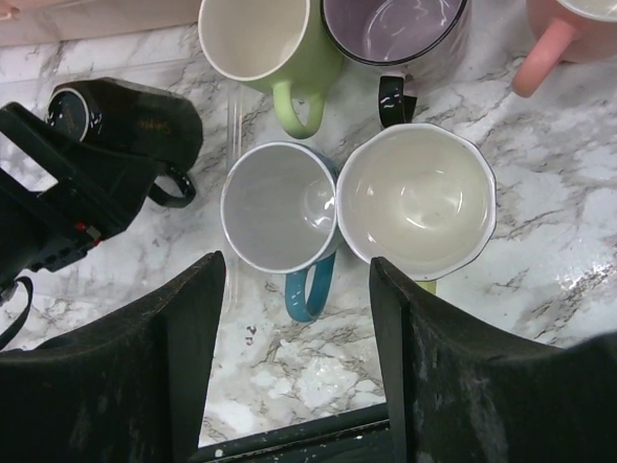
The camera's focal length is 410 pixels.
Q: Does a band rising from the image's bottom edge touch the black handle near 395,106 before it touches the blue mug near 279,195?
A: no
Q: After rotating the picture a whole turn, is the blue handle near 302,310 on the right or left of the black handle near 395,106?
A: left
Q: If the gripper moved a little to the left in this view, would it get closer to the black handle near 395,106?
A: no
